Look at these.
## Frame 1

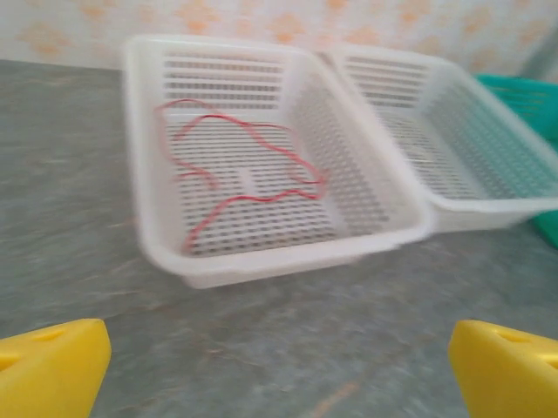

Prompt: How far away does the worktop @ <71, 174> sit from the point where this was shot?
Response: 15.3 inches

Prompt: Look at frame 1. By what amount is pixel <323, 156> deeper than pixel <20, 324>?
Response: 7.1 inches

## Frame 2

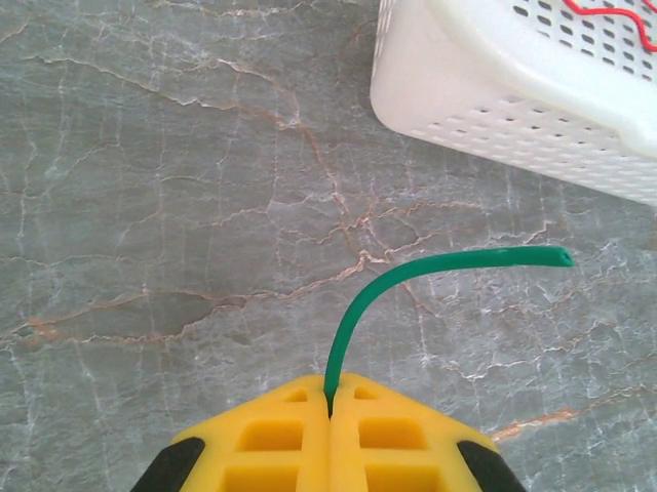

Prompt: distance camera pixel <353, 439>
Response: 2.5 inches

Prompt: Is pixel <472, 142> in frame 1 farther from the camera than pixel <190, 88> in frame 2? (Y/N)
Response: Y

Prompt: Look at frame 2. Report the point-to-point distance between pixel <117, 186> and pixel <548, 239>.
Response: 8.0 inches

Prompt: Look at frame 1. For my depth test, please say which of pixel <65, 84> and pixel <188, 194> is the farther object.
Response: Pixel <65, 84>

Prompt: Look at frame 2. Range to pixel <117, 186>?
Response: 5.9 inches

